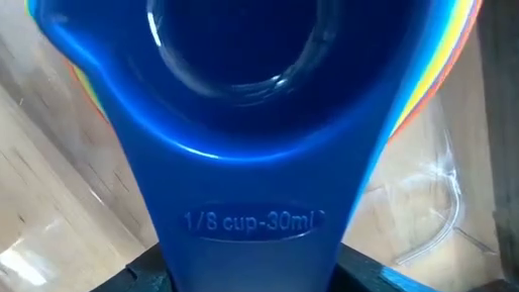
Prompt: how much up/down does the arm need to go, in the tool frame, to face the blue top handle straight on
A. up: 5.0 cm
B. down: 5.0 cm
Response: A

